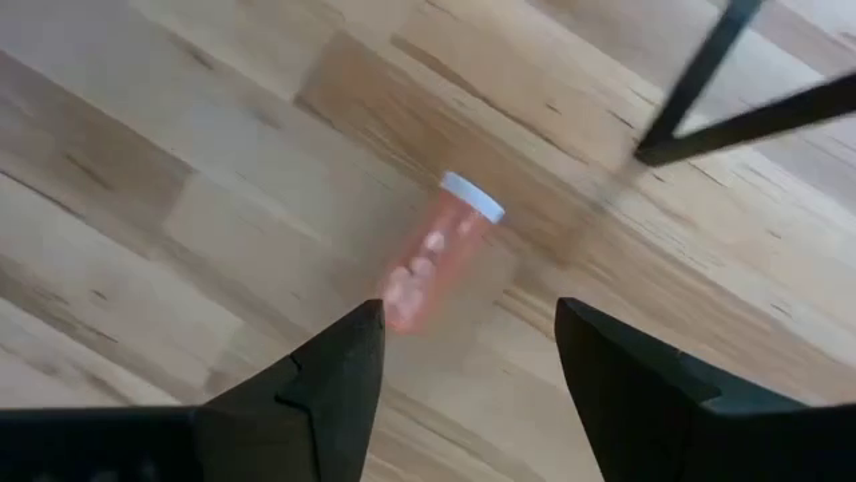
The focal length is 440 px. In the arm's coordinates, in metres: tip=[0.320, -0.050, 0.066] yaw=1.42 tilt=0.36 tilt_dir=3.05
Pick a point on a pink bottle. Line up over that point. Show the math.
Pink bottle: at (435, 255)
Spot straight below the gripper: (465, 283)
Gap right in the picture ≈ -0.013 m
Gap up in the picture ≈ 0.012 m
Picture right, in the arm's axes = (cos(yaw), sin(yaw)) = (cos(1.42), sin(1.42)) = (0.150, 0.989)
Picture up, in the arm's axes = (-sin(yaw), cos(yaw)) = (-0.989, 0.150)
Move = gap right × picture right + gap up × picture up = -0.013 × (0.150, 0.989) + 0.012 × (-0.989, 0.150) = (-0.014, -0.011) m
Target = tip + move = (0.320, -0.050) + (-0.014, -0.011) = (0.306, -0.061) m
Distance to move = √((-0.014)² + (-0.011)²) = 0.018 m
Already lined up (within 0.02 m)? 0.018 < 0.02, so yes
